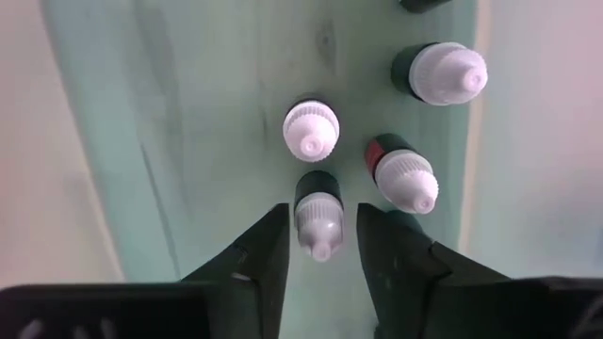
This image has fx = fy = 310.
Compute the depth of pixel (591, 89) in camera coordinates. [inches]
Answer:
4.7 in
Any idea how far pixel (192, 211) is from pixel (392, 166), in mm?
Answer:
94 mm
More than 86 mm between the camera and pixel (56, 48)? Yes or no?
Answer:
Yes
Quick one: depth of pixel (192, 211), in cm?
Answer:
14.3 cm
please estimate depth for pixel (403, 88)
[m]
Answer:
0.112 m
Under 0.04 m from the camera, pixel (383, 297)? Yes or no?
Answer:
No
